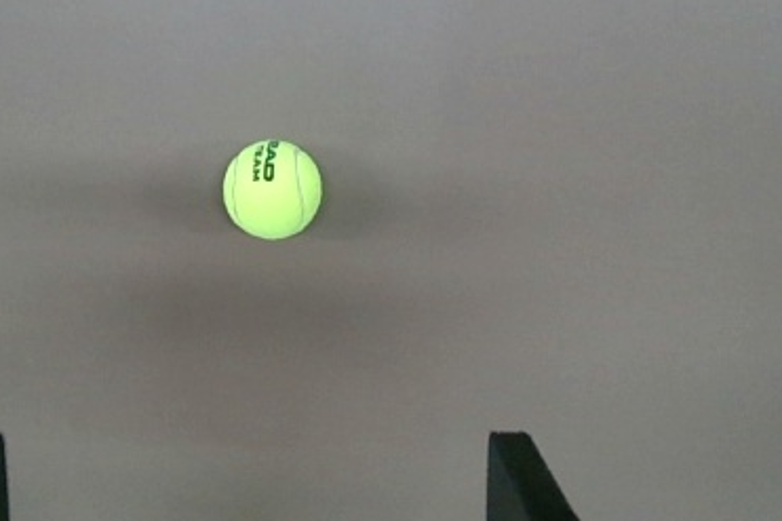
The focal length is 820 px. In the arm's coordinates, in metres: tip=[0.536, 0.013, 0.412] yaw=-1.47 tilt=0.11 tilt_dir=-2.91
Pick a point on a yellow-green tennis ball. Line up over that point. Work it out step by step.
Yellow-green tennis ball: at (275, 184)
Where the gripper would land: (278, 115)
Error right in the picture ≈ -0.002 m
Error up in the picture ≈ -0.032 m
Picture right, in the arm's axes = (cos(yaw), sin(yaw)) = (cos(-1.47), sin(-1.47)) = (0.101, -0.995)
Picture up, in the arm's axes = (-sin(yaw), cos(yaw)) = (0.995, 0.101)
Move = error right * picture right + error up * picture up = -0.002 * (0.101, -0.995) + (-0.032) * (0.995, 0.101) = (-0.032, -0.001) m
Target = tip + move = (0.536, 0.013) + (-0.032, -0.001) = (0.504, 0.012) m
Length of the move = sqrt((-0.032)^2 + (-0.001)^2) = 0.032 m
Lined up before the move (within 0.02 m)? 0.032 >= 0.02, so no
